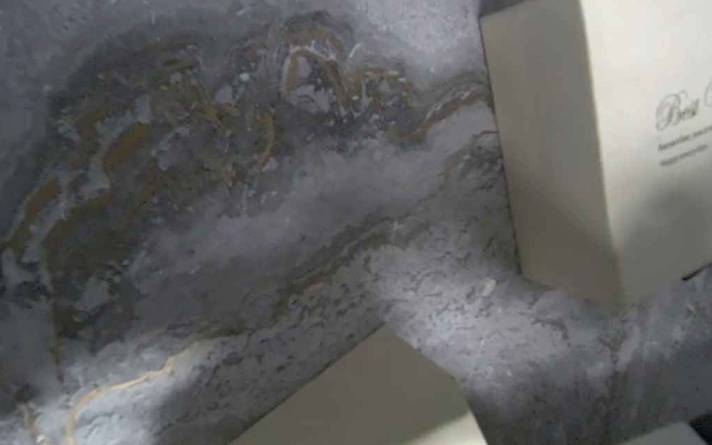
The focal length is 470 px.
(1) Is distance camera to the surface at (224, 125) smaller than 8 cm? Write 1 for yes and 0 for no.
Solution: 0
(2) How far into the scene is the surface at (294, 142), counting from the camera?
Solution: 12.5 cm from the camera.
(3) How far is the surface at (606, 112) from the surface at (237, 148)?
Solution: About 9.2 cm, straight-line.
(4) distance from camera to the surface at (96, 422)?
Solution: Estimated at 11.2 cm.
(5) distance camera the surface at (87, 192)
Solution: About 10.6 cm from the camera.
